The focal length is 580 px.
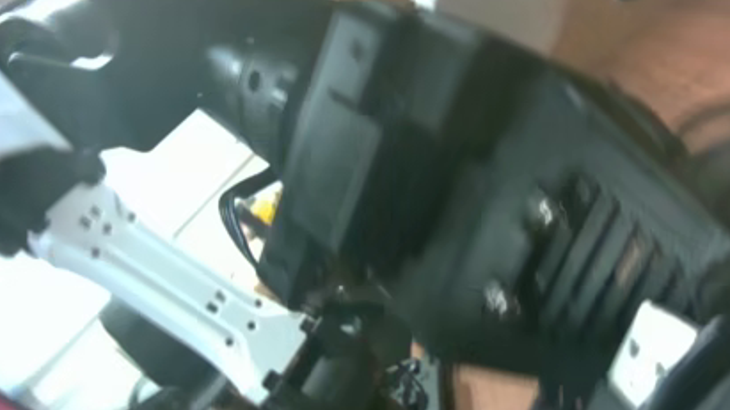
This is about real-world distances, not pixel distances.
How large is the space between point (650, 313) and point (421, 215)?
4.7 cm

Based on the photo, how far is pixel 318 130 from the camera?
0.108 metres

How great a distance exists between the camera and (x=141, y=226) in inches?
16.36

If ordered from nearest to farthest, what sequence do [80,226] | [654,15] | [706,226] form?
[706,226], [80,226], [654,15]

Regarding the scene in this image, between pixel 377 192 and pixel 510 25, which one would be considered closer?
pixel 377 192

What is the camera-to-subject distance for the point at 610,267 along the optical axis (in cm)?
10.4

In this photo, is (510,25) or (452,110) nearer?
(452,110)

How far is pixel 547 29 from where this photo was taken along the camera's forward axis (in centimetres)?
13.3

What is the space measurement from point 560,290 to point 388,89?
0.051 meters

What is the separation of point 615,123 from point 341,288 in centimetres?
6.3

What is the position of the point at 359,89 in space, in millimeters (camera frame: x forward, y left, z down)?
(102, 1, -20)

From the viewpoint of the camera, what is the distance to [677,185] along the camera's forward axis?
0.310 feet

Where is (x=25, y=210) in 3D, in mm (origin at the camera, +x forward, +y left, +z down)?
(394, 219, 3)

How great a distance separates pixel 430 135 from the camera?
4.04 inches

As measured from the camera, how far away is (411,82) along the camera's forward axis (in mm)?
101

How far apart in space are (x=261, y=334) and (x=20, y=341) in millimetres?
3235

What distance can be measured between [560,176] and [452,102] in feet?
0.082

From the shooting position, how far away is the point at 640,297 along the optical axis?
0.334 ft

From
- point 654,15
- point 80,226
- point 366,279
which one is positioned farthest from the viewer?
point 654,15

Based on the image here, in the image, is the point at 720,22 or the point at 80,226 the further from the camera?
the point at 720,22

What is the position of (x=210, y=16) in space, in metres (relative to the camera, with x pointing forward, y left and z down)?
(0.176, 0.046, -0.056)

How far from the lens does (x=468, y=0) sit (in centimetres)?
12.2
